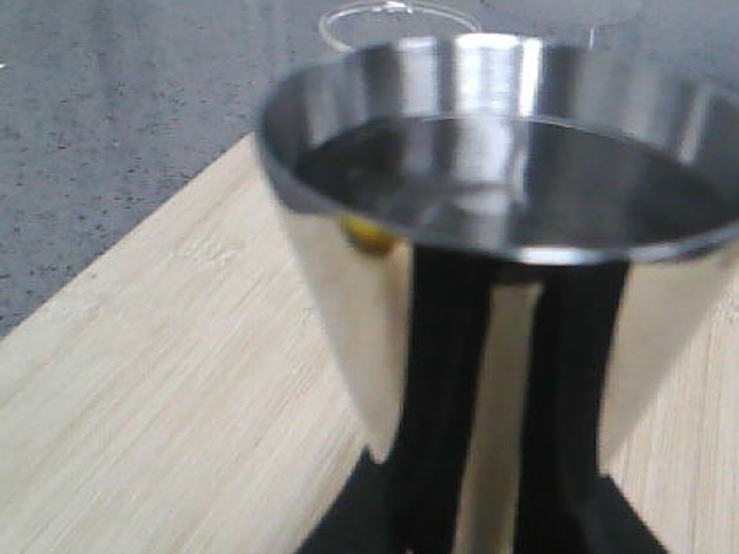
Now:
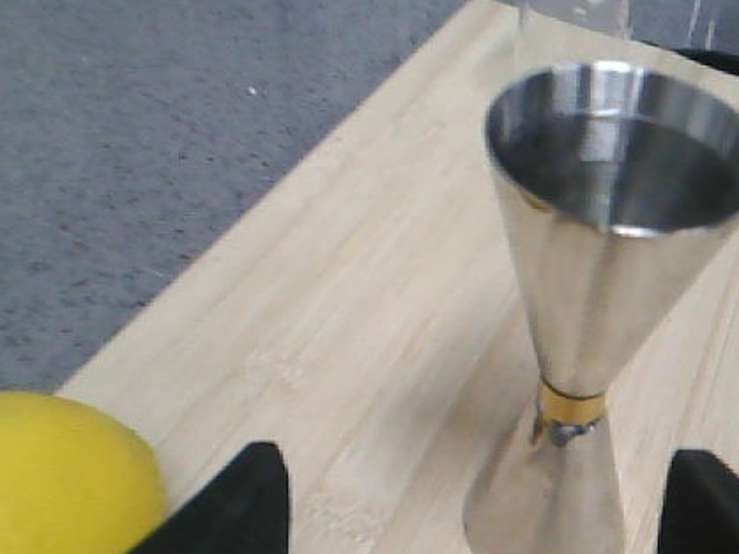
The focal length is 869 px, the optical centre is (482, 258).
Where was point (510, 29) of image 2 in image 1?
hidden
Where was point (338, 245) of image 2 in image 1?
[69, 425]
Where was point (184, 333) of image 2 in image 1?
out of view
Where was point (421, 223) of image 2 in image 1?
[197, 380]
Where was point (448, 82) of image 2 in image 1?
[252, 192]
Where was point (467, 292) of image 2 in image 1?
[254, 475]
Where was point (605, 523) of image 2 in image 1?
out of view
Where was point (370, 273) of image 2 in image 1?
[111, 462]
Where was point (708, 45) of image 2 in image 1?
hidden
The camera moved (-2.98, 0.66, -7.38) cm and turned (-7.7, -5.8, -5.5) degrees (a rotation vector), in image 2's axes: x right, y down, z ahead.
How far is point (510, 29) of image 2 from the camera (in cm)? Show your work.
Match in image 1: hidden, so can't triangulate
Depth ~ 41.6 cm
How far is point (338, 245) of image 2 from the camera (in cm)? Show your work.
Match in image 1: (69, 425)
Lens distortion: small
With the camera's turn undone = (69, 425) rotated by (7.7, 5.8, 5.5) degrees = (169, 268)
Disparity in x = 169 - 338 = -169 px
Pixels from centre = 169 - 482 = -313 px
Depth = (focal length * move right - pixels from centre * move ahead) / disparity = (869 * (-2.98) - (-313) * (-7.38)) / (-169) = (-2589.62 - 2309.94) / (-169) = -4899.56 / (-169) = 29.0 cm
